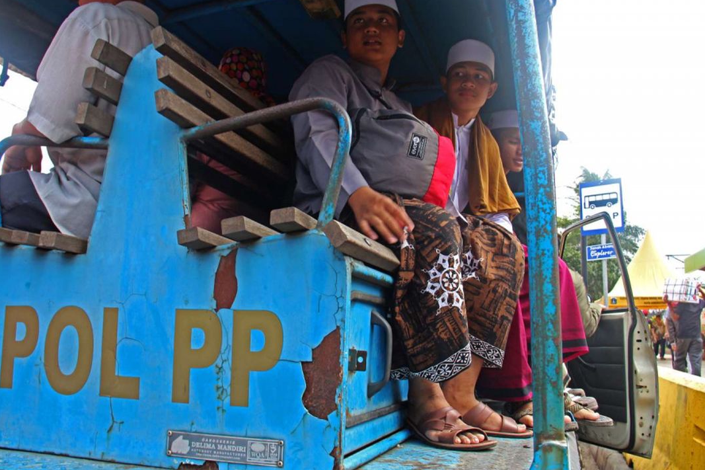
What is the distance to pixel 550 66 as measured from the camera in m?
2.54

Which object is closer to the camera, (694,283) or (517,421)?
(517,421)

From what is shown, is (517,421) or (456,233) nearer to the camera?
(456,233)

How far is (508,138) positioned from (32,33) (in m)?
2.39

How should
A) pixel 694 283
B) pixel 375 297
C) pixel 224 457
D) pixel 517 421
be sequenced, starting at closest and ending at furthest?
pixel 224 457
pixel 375 297
pixel 517 421
pixel 694 283

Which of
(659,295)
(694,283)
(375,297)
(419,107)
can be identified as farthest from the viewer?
(659,295)

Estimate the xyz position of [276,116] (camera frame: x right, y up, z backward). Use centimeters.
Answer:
(-20, 32, -160)

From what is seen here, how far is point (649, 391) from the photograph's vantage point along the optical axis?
9.61 feet

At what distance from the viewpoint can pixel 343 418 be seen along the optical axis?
1417 mm

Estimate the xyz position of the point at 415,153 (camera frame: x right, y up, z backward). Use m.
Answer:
(0.22, 0.28, -2.05)

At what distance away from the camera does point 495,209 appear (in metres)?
2.71

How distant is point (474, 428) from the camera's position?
189cm

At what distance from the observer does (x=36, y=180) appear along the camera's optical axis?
1.94m

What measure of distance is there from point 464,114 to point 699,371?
9.23 metres

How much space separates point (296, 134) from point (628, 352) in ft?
6.59

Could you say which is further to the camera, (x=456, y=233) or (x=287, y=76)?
(x=287, y=76)

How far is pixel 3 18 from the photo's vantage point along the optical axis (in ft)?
8.61

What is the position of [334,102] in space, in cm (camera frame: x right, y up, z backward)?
(-5, 34, -155)

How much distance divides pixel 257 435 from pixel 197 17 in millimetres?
1990

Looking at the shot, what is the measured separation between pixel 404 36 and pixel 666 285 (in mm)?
8593

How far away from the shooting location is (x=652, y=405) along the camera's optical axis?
116 inches

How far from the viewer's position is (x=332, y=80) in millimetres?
2161

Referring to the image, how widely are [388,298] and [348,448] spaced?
0.50 metres
